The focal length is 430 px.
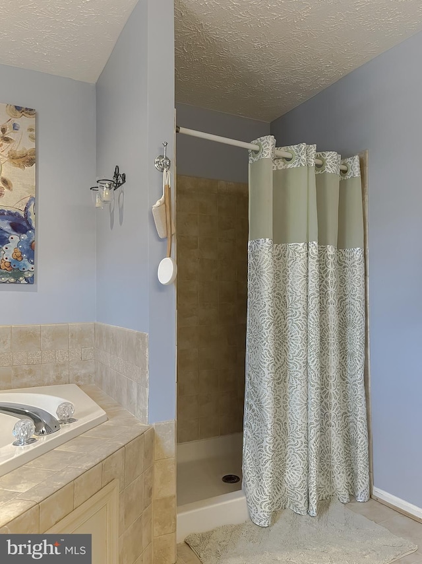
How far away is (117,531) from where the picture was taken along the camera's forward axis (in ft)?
4.62

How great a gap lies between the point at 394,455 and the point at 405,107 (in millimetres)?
1785

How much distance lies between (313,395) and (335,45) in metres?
1.83

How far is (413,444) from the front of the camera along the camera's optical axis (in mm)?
2137

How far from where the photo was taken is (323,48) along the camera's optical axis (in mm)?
2303

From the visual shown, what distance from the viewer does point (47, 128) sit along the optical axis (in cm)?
246

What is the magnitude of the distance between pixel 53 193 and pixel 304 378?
1.71m

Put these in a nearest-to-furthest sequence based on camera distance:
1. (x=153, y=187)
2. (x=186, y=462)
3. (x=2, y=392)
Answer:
(x=153, y=187), (x=2, y=392), (x=186, y=462)

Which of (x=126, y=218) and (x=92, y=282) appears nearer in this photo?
(x=126, y=218)

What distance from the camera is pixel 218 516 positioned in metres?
2.03

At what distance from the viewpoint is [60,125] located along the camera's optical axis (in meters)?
2.49

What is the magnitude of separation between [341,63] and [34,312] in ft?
7.30

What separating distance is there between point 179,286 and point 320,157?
1245 millimetres

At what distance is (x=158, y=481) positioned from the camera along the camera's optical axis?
5.71 feet

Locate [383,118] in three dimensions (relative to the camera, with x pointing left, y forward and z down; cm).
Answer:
(-93, 233, -88)

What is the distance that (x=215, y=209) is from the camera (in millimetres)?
3119

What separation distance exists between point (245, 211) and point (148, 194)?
1.56 metres

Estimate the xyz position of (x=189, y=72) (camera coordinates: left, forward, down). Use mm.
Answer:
(127, 2566, -1241)

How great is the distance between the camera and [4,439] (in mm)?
1840

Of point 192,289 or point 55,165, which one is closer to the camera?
point 55,165

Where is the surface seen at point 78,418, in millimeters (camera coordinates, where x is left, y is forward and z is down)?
(518, 1689, 533)

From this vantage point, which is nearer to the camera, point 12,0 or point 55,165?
point 12,0

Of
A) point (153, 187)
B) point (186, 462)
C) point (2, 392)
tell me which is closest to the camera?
point (153, 187)
